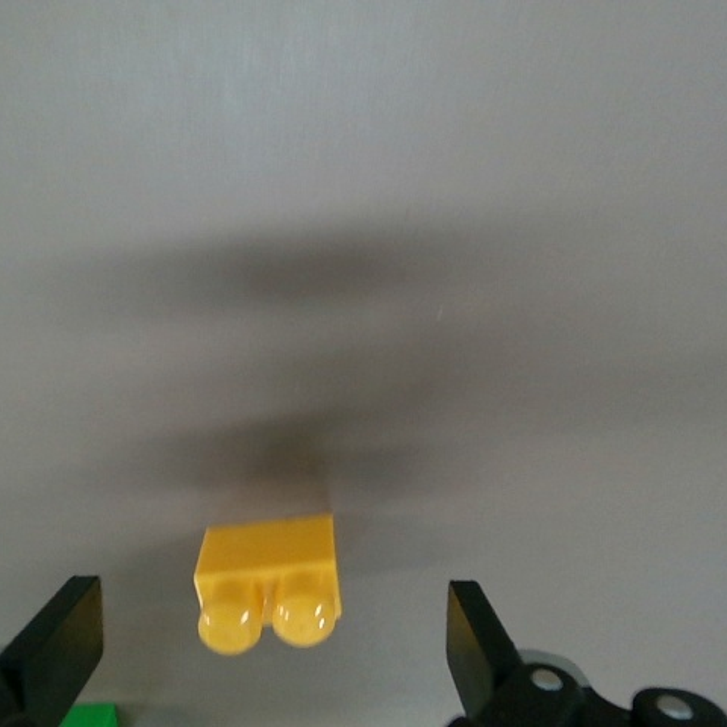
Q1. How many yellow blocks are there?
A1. There is one yellow block.

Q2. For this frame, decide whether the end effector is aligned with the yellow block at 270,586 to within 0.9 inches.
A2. No.

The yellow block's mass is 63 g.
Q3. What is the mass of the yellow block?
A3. The yellow block's mass is 63 g.

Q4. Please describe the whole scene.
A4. A yellow toy block with two rounded studs facing the camera sits on a plain grey surface, with soft shadows stretching behind it. Black gripper fingers come in from the lower left and lower right. A small piece of something green shows at the bottom edge near the left finger.

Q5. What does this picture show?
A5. It shows a yellow toy block on a grey surface, in view between the black fingers of a gripper.

